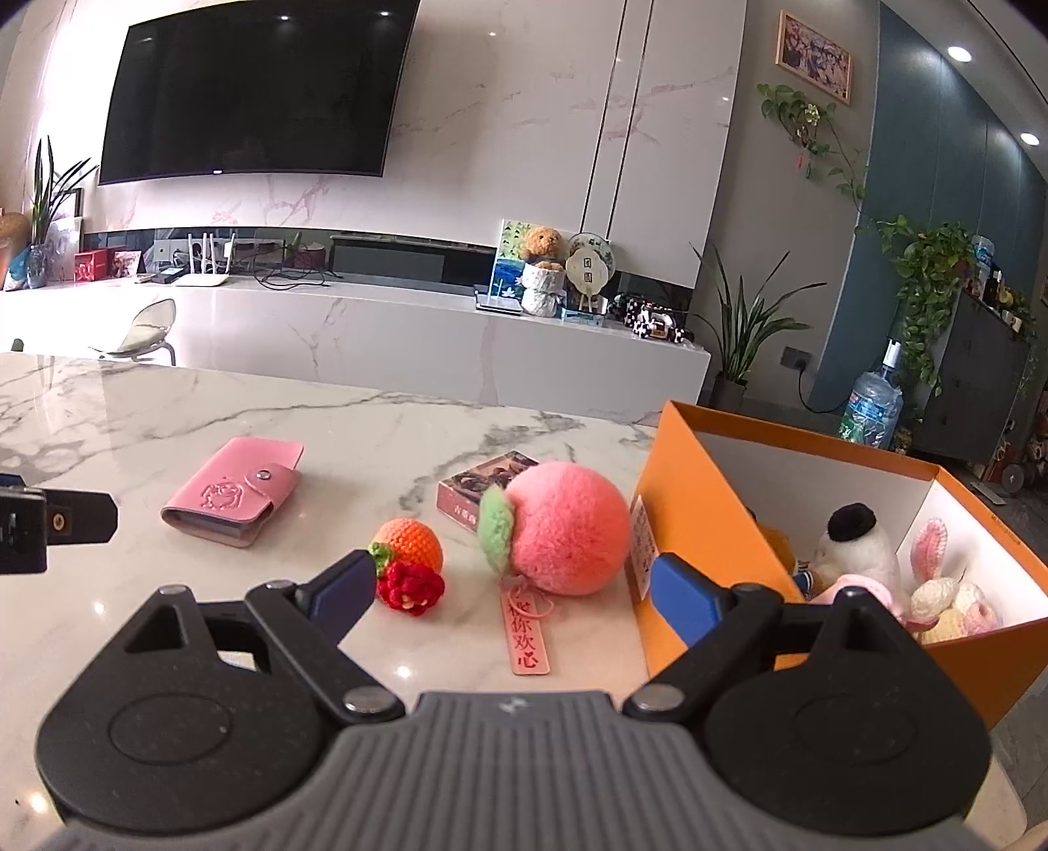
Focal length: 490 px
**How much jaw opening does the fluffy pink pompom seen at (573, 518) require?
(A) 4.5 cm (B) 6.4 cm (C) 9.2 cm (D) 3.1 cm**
(B)

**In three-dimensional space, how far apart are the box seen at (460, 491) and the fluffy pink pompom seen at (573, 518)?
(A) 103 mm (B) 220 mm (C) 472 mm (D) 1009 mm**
(A)

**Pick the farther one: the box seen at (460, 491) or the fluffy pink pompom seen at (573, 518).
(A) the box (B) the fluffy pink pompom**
(A)

